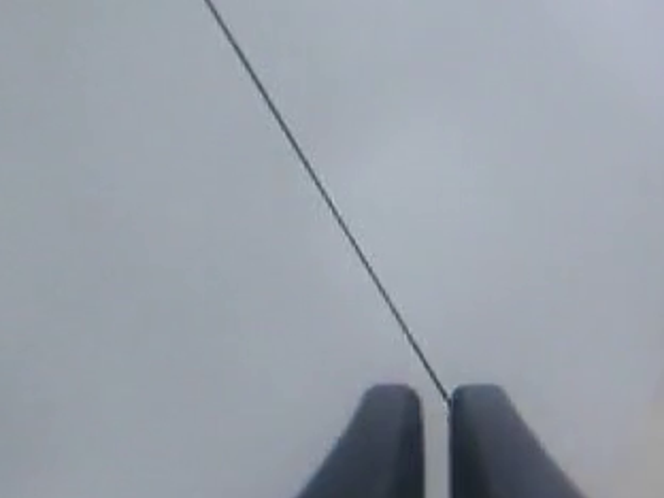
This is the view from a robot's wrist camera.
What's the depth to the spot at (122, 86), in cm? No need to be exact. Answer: 58 centimeters
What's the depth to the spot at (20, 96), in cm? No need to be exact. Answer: 55 centimeters
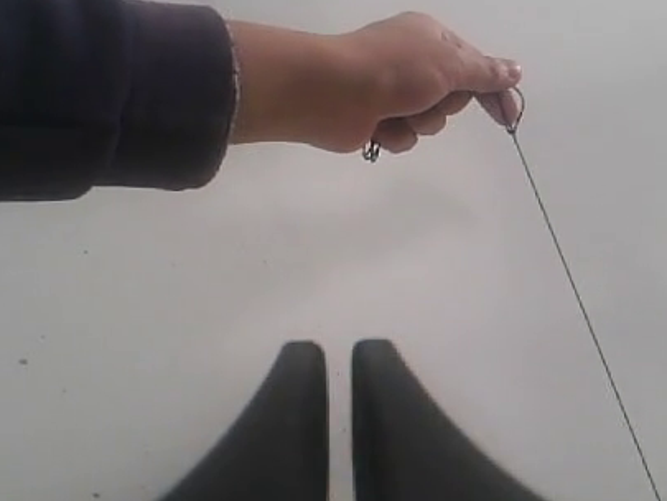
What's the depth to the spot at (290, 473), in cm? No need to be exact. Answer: 8 centimeters
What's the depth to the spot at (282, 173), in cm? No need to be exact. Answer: 30 centimeters
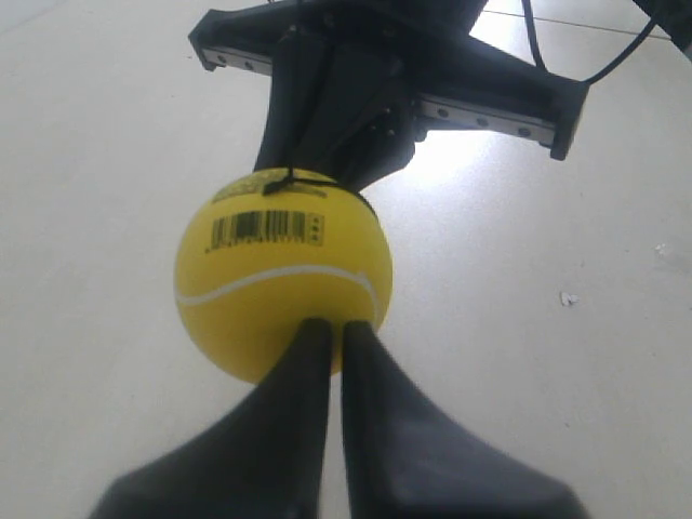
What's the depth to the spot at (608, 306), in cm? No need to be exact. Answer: 29 centimeters
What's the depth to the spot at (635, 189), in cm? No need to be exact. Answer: 38 centimeters
